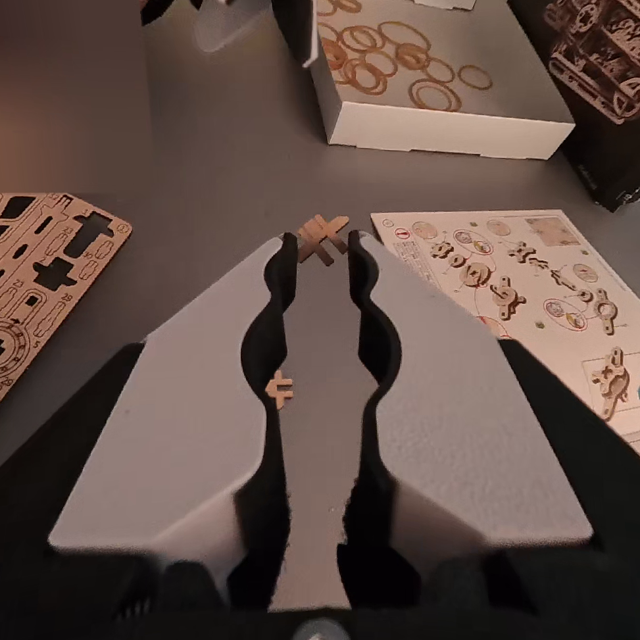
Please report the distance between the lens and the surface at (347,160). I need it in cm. Somewhere near 32.4 centimetres.
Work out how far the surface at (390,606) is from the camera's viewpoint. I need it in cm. Maybe 21.6 centimetres.
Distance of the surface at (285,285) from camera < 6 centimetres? No
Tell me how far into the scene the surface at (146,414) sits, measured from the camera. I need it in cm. I'd say 8.3 centimetres.
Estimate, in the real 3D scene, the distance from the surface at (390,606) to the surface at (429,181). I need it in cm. Best guess: 23.7 centimetres.
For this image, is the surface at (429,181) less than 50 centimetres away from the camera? Yes
